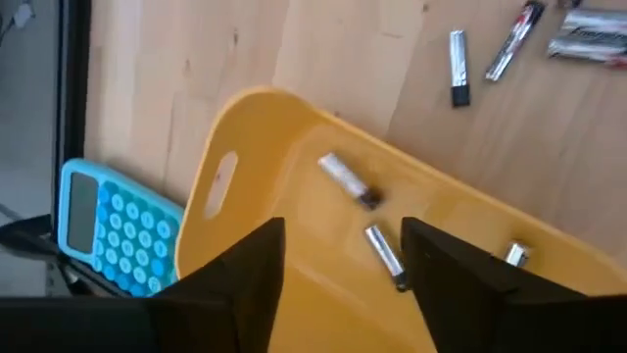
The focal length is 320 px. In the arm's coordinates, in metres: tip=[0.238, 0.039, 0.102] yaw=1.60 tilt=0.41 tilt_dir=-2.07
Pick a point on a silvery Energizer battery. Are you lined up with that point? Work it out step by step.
Silvery Energizer battery: pixel (460, 88)
Spot straight below the gripper: (391, 183)
Error right in the image ~ 0.040 m
Error up in the image ~ 0.060 m
Image right, in the arm's axes = (cos(yaw), sin(yaw)) = (cos(1.60), sin(1.60)) = (-0.029, 1.000)
Image up, in the arm's axes = (-sin(yaw), cos(yaw)) = (-1.000, -0.029)
Move = error right * image right + error up * image up = 0.040 * (-0.029, 1.000) + 0.060 * (-1.000, -0.029) = (-0.061, 0.038) m
New position = tip + move = (0.238, 0.039) + (-0.061, 0.038) = (0.177, 0.077) m
Distance to move = sqrt((-0.061)**2 + 0.038**2) = 0.072 m
Lined up (within 0.02 m)? 0.072 >= 0.02, so no
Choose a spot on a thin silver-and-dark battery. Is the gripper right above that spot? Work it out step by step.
Thin silver-and-dark battery: pixel (375, 236)
Spot straight below the gripper: (391, 183)
Error right in the image ~ -0.009 m
Error up in the image ~ -0.037 m
Image right, in the arm's axes = (cos(yaw), sin(yaw)) = (cos(1.60), sin(1.60)) = (-0.029, 1.000)
Image up, in the arm's axes = (-sin(yaw), cos(yaw)) = (-1.000, -0.029)
Move = error right * image right + error up * image up = -0.009 * (-0.029, 1.000) + (-0.037) * (-1.000, -0.029) = (0.037, -0.008) m
New position = tip + move = (0.238, 0.039) + (0.037, -0.008) = (0.275, 0.031) m
Distance to move = sqrt(0.037**2 + (-0.008)**2) = 0.038 m
Lined up (within 0.02 m)? 0.038 >= 0.02, so no
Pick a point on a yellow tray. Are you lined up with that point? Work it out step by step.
Yellow tray: pixel (345, 313)
Spot straight below the gripper: (391, 183)
Error right in the image ~ -0.030 m
Error up in the image ~ -0.097 m
Image right, in the arm's axes = (cos(yaw), sin(yaw)) = (cos(1.60), sin(1.60)) = (-0.029, 1.000)
Image up, in the arm's axes = (-sin(yaw), cos(yaw)) = (-1.000, -0.029)
Move = error right * image right + error up * image up = -0.030 * (-0.029, 1.000) + (-0.097) * (-1.000, -0.029) = (0.098, -0.027) m
New position = tip + move = (0.238, 0.039) + (0.098, -0.027) = (0.336, 0.012) m
Distance to move = sqrt(0.098**2 + (-0.027)**2) = 0.102 m
Lined up (within 0.02 m)? 0.102 >= 0.02, so no
